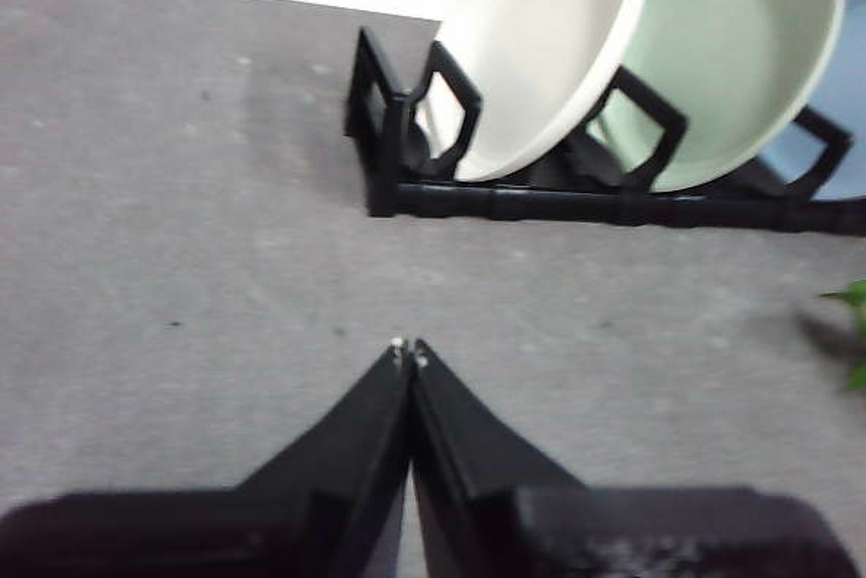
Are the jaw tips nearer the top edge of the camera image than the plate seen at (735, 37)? no
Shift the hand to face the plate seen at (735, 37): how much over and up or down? 23.1 cm to the right, 3.3 cm up
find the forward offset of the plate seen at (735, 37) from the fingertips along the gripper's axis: 37.5 cm
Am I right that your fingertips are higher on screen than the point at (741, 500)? yes
